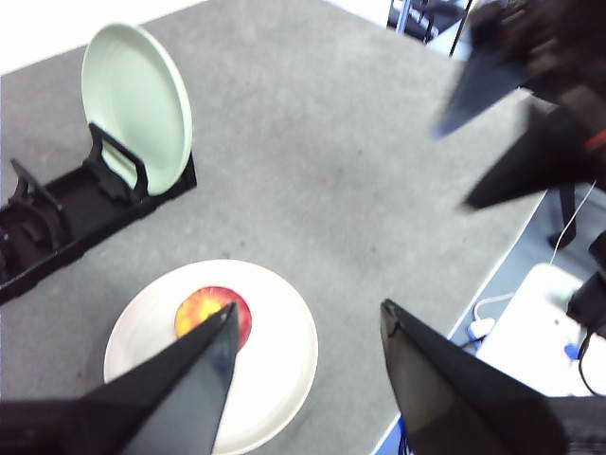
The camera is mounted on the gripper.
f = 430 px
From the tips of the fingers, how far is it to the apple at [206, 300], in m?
About 0.33 m straight-line.
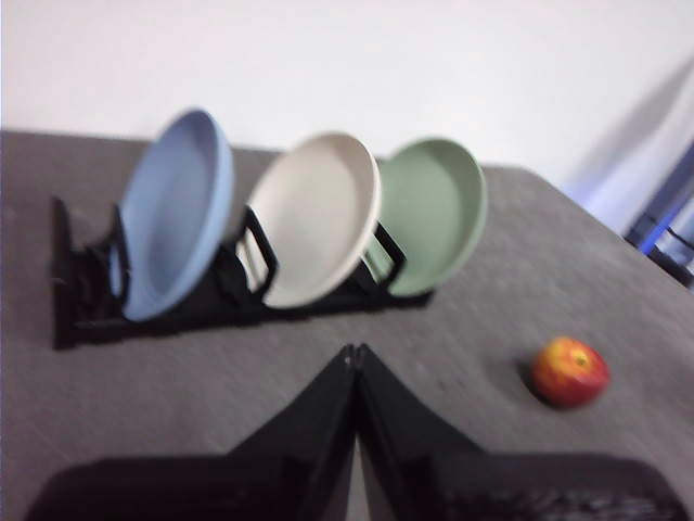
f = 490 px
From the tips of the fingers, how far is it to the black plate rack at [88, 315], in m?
About 0.38 m straight-line.
